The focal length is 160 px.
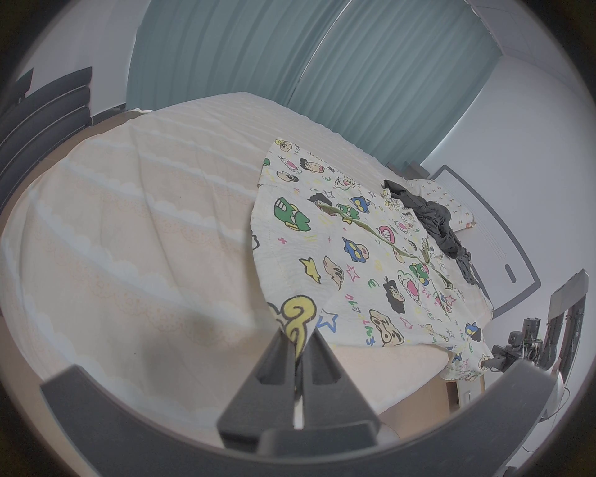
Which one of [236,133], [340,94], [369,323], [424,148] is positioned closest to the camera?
[369,323]

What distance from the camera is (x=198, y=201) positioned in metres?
0.158

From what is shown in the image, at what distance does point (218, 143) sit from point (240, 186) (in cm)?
14.2

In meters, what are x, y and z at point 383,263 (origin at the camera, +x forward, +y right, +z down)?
(0.226, 0.133, 0.038)

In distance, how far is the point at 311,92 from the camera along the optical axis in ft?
3.470

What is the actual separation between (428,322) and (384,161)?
1914mm

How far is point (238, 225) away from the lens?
0.539ft

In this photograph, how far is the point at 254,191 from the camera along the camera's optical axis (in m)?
0.213

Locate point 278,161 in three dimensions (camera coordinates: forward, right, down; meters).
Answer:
(0.303, -0.036, -0.155)

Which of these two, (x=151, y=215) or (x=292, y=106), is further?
(x=292, y=106)

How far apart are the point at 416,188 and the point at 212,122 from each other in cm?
161.9

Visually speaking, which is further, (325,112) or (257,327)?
(325,112)

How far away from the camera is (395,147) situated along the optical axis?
1.448m

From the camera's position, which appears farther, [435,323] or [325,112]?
[325,112]

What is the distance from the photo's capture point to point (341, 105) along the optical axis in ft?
3.730

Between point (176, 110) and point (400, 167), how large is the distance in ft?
7.186

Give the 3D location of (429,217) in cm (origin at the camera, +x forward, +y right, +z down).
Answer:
(58.5, 58.7, -9.3)

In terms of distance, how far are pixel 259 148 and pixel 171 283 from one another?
0.311m

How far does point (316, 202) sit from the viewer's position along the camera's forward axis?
24.4 cm

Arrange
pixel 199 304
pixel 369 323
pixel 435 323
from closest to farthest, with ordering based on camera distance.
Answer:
pixel 199 304
pixel 369 323
pixel 435 323

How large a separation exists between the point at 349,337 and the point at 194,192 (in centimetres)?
21.8

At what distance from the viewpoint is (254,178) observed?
23.3cm

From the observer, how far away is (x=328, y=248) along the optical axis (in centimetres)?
18.5
